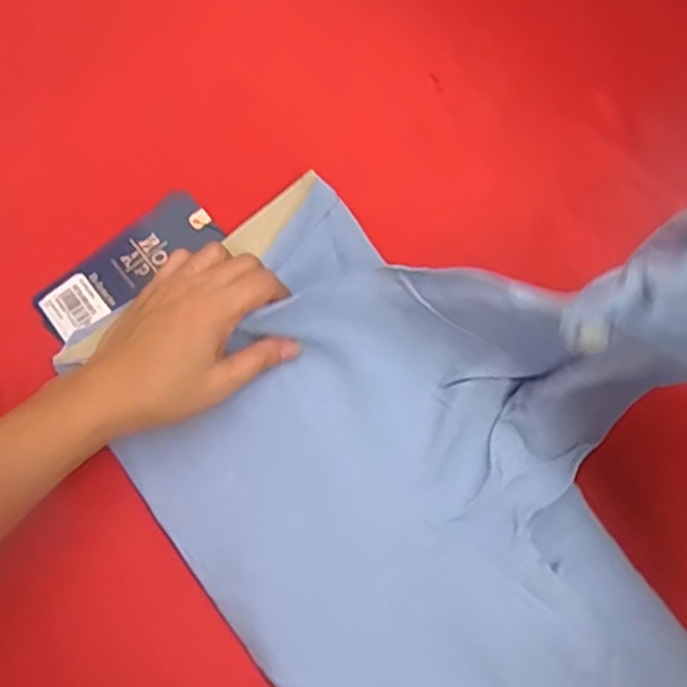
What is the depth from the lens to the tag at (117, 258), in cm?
41.9
